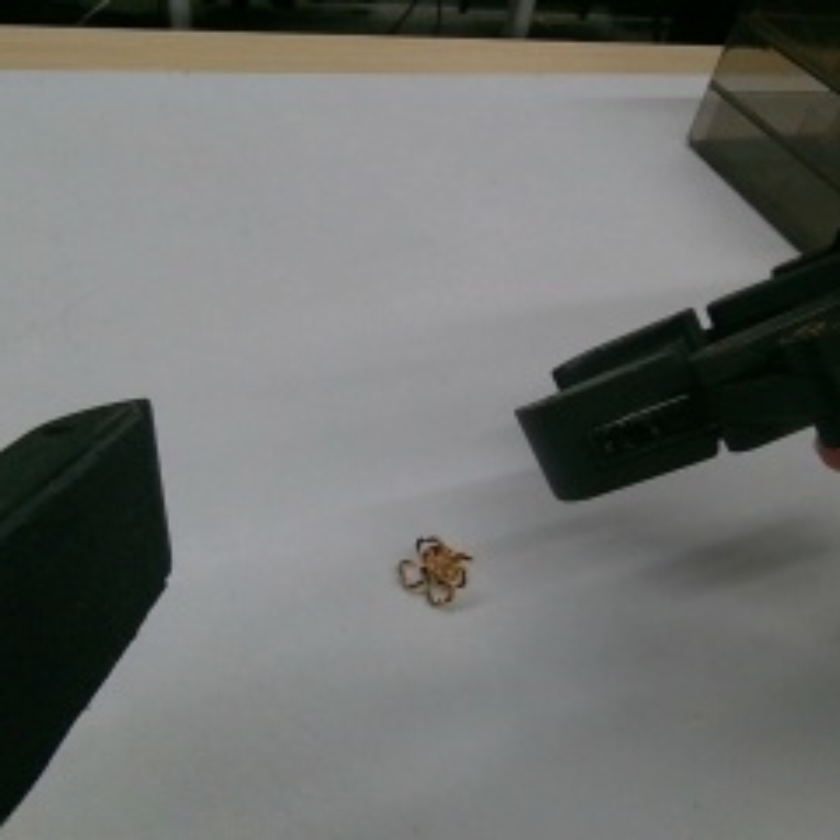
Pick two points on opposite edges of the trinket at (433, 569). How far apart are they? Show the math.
True size ≈ 1.6 cm
Endpoints: (411, 557), (463, 586)
Apparent size = √((463 − 411)² + (586 − 557)²) = 60 px
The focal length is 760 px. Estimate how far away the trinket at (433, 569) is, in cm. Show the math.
Depth = focal length × true size / apparent size = 760 × 1.6 / 60 = 20.3 cm
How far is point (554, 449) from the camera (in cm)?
17.0
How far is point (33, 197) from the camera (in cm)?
27.2
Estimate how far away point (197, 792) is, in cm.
15.7
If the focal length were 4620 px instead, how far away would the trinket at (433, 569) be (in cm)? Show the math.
Depth = focal length × true size / apparent size = 4620 × 1.6 / 60 = 123.2 cm
